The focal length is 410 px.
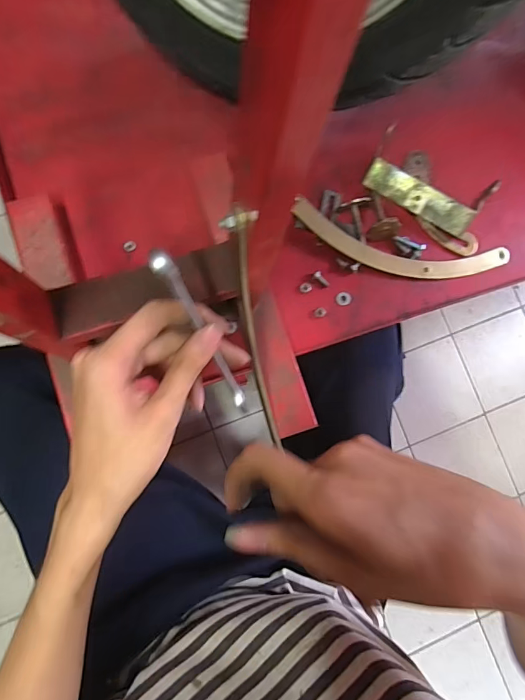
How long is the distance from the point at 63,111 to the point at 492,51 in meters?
0.517

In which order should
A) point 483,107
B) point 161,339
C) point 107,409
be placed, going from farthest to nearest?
1. point 483,107
2. point 161,339
3. point 107,409

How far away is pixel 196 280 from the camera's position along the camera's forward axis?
31.1 centimetres

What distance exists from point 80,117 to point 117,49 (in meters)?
0.088

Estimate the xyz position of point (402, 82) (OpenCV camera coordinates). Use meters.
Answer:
(0.123, -0.235, 0.371)

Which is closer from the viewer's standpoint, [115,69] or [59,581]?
[59,581]

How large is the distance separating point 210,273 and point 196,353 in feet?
0.308

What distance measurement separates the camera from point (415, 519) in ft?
0.578

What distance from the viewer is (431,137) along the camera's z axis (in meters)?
0.516

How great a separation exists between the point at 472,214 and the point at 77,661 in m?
0.537

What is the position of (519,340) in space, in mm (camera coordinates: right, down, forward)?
(636, -22, 1019)

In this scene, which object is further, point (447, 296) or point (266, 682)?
point (447, 296)

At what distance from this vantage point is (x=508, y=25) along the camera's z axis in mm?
527

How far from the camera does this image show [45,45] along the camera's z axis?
0.457 meters

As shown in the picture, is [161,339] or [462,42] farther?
[462,42]

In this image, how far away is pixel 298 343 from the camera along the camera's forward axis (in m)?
0.425

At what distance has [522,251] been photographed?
0.479 meters

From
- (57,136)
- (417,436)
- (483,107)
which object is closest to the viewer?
(57,136)

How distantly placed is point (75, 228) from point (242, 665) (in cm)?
44.2

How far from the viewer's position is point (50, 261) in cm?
38.2

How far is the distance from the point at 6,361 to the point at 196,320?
12.39 inches

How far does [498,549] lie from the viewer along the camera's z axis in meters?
0.170

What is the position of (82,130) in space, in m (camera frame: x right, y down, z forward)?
(-0.193, -0.234, 0.444)
